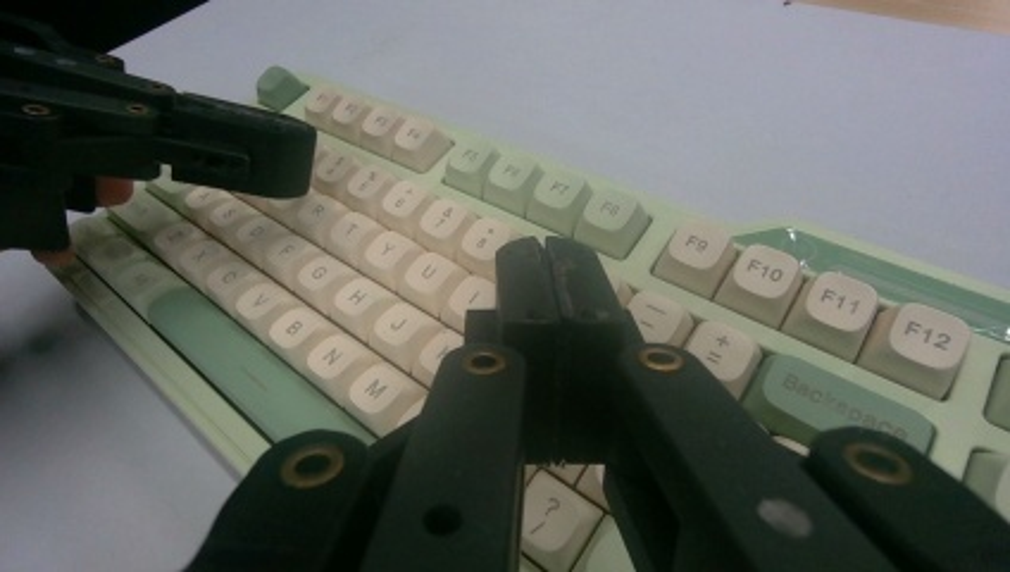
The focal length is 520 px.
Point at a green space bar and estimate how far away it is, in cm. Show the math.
Position in the image: (284, 408)
Endpoints: (234, 406), (274, 357)
Apparent span = √((274 - 234)² + (406 - 357)²) = 63 px
Real span ≈ 1.8 cm
Depth = focal length · real span / apparent span = 520 · 1.8 / 63 = 14.9 cm
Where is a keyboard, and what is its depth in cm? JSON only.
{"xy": [282, 306], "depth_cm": 16.6}
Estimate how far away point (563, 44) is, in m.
0.299
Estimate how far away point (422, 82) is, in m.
0.296
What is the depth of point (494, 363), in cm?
7.2
